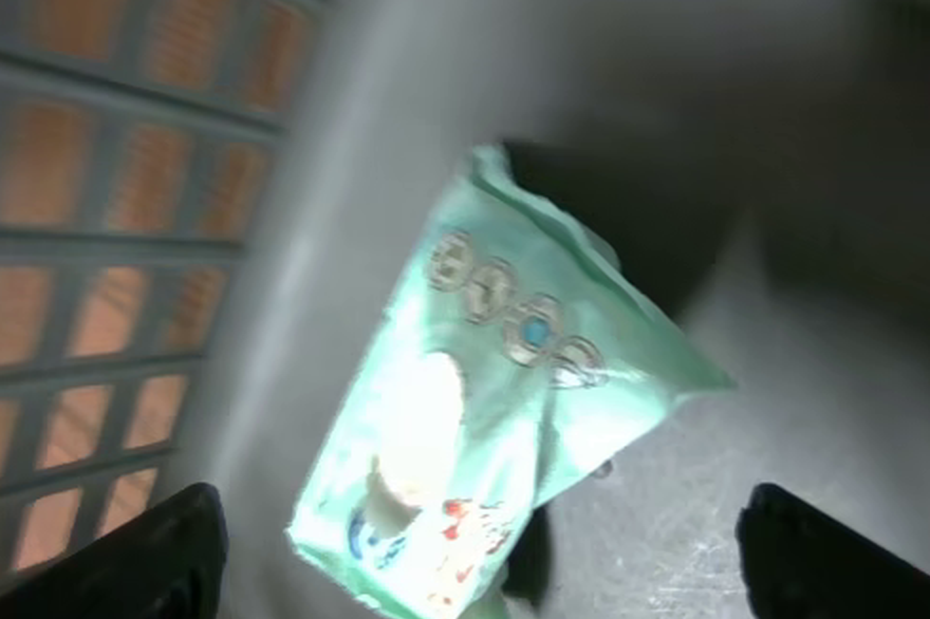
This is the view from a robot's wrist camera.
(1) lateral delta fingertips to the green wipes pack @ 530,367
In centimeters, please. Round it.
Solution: 1 to the right
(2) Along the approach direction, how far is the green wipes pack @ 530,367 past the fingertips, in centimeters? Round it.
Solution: 3
